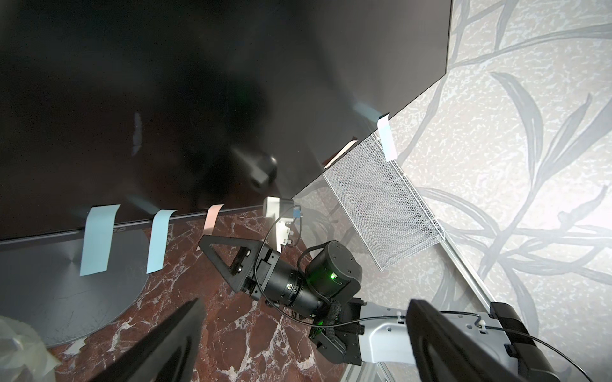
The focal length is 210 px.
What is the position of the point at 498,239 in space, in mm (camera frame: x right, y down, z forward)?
(493, 118, 544)

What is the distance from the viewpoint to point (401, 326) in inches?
11.65

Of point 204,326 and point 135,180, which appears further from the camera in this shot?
point 204,326

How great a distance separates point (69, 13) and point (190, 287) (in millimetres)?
429

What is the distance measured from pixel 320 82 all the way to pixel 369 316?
0.306 metres

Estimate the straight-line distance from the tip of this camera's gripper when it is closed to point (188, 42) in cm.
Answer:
13.9

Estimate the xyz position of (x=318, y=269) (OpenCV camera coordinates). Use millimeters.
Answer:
(20, 105, 303)

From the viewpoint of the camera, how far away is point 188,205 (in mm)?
262

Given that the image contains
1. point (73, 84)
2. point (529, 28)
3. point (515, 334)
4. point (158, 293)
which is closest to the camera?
point (73, 84)

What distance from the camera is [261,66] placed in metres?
0.148

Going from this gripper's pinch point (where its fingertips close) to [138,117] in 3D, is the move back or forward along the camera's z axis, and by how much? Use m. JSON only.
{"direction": "forward", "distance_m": 0.039}

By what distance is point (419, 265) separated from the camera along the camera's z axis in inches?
25.07

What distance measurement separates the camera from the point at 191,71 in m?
0.126

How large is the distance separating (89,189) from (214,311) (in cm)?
34.1

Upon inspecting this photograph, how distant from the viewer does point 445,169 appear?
0.597 metres

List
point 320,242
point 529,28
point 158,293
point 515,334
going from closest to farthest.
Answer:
point 515,334
point 158,293
point 529,28
point 320,242

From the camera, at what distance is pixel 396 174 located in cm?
63.8

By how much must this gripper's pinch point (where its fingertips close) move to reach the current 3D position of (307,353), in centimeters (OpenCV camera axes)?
(0.8, 32.1, 42.3)

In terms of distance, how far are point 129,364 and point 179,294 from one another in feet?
1.312

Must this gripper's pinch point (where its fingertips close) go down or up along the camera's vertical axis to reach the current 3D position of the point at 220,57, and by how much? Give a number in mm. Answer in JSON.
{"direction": "up", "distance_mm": 125}

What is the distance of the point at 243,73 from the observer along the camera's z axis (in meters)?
0.146

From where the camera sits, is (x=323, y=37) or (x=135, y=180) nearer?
(x=323, y=37)

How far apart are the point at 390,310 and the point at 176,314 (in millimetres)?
323

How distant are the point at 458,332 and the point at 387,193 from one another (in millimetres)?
621

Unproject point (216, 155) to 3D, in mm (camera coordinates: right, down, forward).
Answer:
(-85, -31, 207)

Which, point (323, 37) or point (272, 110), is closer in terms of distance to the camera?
point (323, 37)

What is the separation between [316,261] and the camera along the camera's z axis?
310mm
